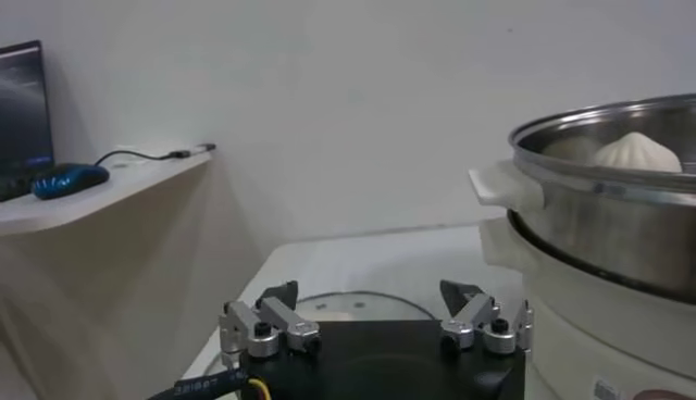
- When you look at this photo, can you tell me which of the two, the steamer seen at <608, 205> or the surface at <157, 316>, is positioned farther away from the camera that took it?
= surface at <157, 316>
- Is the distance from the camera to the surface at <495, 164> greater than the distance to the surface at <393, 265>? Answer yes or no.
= No.
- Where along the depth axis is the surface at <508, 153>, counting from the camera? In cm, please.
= 61.9
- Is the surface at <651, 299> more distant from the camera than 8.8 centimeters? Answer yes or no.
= Yes.
